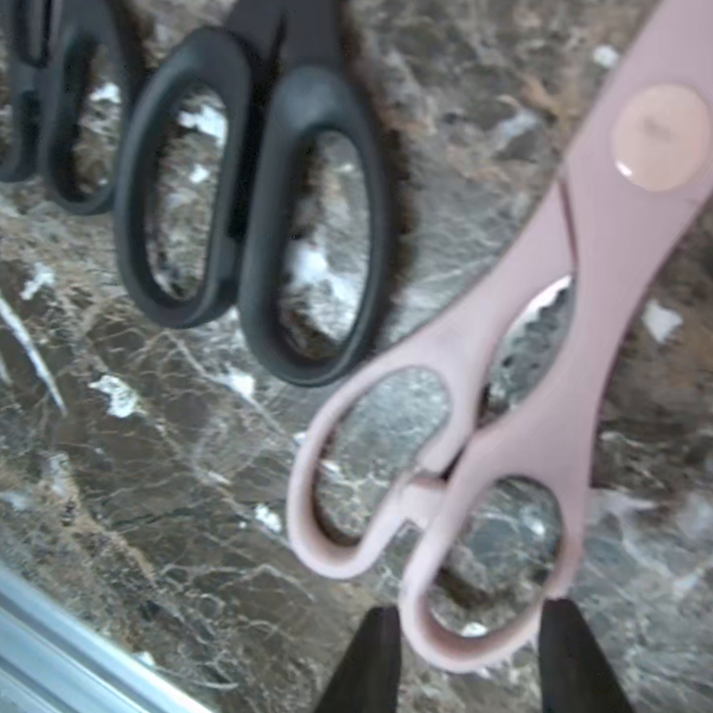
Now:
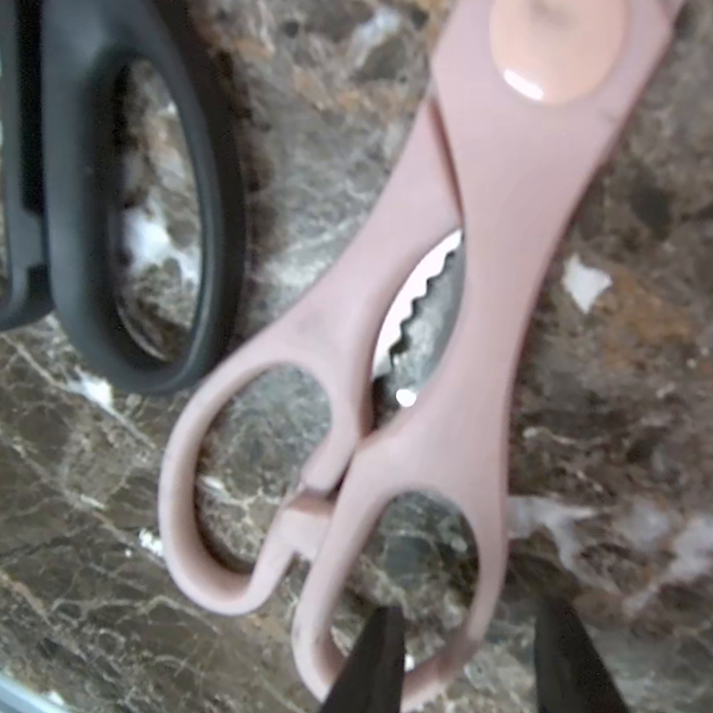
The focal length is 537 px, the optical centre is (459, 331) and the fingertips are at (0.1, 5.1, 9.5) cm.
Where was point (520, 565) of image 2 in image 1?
[588, 548]
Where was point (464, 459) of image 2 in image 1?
[560, 452]
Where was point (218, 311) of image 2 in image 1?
[368, 323]
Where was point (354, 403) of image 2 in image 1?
[471, 403]
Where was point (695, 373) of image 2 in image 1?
out of view
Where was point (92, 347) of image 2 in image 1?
[262, 345]
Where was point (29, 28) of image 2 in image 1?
[257, 105]
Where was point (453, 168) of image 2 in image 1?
[573, 230]
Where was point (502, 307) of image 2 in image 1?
[600, 335]
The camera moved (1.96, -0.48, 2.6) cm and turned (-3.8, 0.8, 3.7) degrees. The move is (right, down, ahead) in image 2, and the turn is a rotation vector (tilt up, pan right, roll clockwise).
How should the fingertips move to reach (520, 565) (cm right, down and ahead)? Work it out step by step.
In image 1: (588, 548)
Lens distortion: small
Without the rotation = (588, 548) rotated by (3.8, -0.8, -3.7) degrees = (589, 499)
Shift in x = 589 - 520 = 69 px
Pixels from centre = 589 - 459 = 130 px
Depth = (focal length * move right - pixels from centre * move ahead) / shift = (537 * 1.96 - 130 * 2.6) / 69 = (1052.52 - 338) / 69 = 714.52 / 69 = 10.4 cm
Right of the camera: about 1.2 cm
Down from the camera: about 4.2 cm
From the fingertips = (right, down, depth) - fingertips = (1.2, 4.2, 10.4) - (0.1, 5.1, 9.5) = (1.1, -0.9, 0.9) cm
If I closed now, would that point be between the fingertips? maybe
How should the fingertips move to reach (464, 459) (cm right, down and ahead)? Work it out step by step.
In image 1: (560, 452)
Lens distortion: small
Without the rotation = (560, 452) rotated by (3.8, -0.8, -3.7) degrees = (557, 408)
Shift in x = 557 - 464 = 93 px
Pixels from centre = 557 - 459 = 98 px
Depth = (focal length * move right - pixels from centre * move ahead) / shift = (537 * 1.96 - 98 * 2.6) / 93 = (1052.52 - 254.8) / 93 = 797.72 / 93 = 8.6 cm
Right of the camera = (x - centre x) * depth / focal length = (464 - 459) * 8.6 / 537 = 0.1 cm
Down from the camera = (y - centre y) * depth / focal length = (459 - 331) * 8.6 / 537 = 2.0 cm
From the fingertips = (right, down, depth) - fingertips = (0.1, 2.0, 8.6) - (0.1, 5.1, 9.5) = (0.0, -3.1, -0.9) cm
If I closed now, would that point be between the fingertips? no
